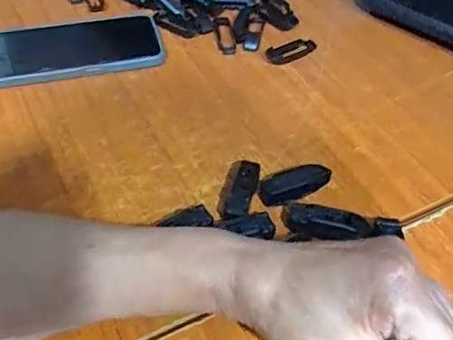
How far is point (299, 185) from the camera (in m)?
0.385
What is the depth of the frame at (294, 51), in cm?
52.1
